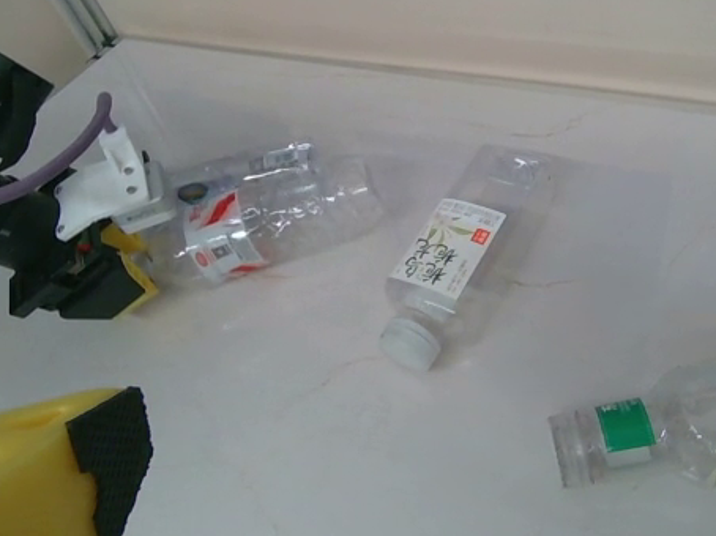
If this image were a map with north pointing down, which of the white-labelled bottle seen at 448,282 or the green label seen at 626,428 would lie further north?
the green label
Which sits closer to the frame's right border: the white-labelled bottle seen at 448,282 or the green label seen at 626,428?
the green label
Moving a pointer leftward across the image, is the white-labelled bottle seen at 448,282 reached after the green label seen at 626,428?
yes
